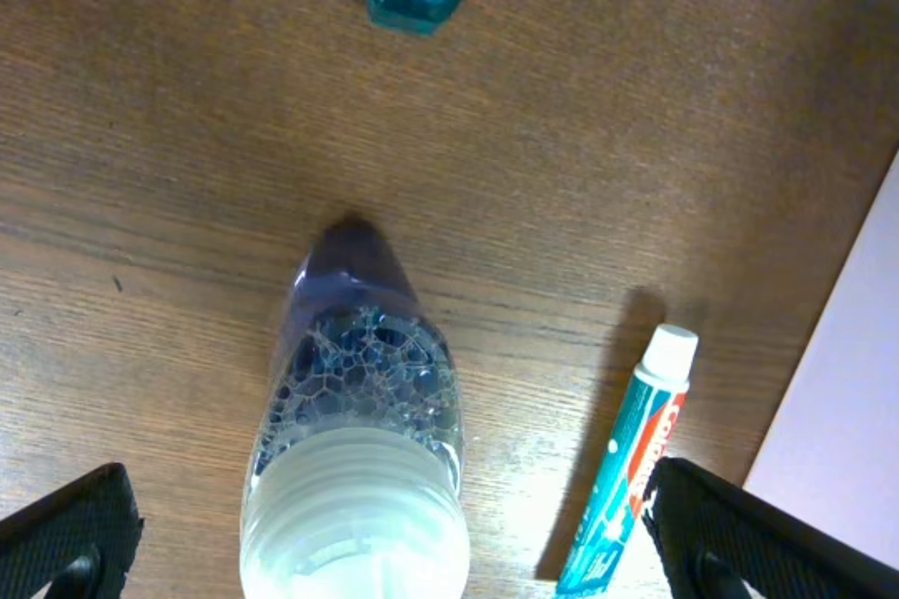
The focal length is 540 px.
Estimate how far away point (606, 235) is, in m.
0.215
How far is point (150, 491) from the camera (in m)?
0.222
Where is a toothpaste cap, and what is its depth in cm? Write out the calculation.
Location: (673, 343)
Opposite edges: (661, 379), (679, 327)
Span in the image = √((679 - 661)² + (379 - 327)²) = 55 px
Actual span ≈ 2.2 cm
Depth = focal length × actual span / span in the image = 540 × 2.2 / 55 = 21.6 cm
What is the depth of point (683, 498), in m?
0.086
